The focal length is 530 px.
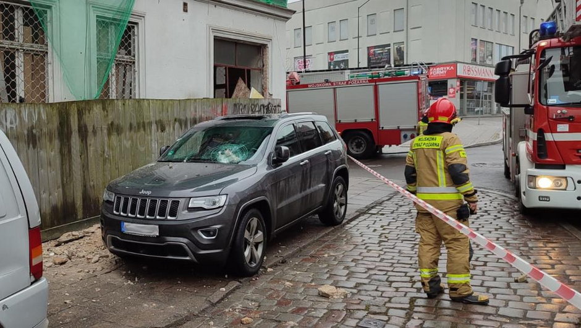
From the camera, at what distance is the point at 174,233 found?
4957 millimetres

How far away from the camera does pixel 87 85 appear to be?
331 inches

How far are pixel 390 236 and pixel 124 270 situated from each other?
3.49 m

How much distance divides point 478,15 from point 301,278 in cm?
4672

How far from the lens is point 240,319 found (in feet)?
14.5

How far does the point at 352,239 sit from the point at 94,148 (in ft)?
12.4

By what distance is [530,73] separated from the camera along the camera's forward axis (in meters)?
7.74

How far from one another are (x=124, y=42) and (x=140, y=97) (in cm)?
102

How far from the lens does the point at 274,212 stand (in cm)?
591

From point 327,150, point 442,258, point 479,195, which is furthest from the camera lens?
point 479,195

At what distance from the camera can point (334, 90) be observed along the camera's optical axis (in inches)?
721

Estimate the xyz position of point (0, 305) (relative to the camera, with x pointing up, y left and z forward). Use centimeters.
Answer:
(-70, 145, 264)

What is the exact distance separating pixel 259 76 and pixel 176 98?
310 cm

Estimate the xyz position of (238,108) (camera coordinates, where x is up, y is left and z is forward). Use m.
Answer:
(1.10, 1.02, 10.49)

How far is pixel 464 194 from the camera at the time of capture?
181 inches

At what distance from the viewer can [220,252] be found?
506cm

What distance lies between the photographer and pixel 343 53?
53906 mm

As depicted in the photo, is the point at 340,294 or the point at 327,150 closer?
the point at 340,294

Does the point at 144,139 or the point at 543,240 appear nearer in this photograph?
the point at 543,240

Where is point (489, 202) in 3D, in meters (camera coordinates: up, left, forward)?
(-0.68, -3.56, 9.50)

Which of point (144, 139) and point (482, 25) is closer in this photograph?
point (144, 139)

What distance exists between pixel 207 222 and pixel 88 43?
196 inches

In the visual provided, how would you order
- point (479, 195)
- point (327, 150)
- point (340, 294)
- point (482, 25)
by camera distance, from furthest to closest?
point (482, 25) → point (479, 195) → point (327, 150) → point (340, 294)
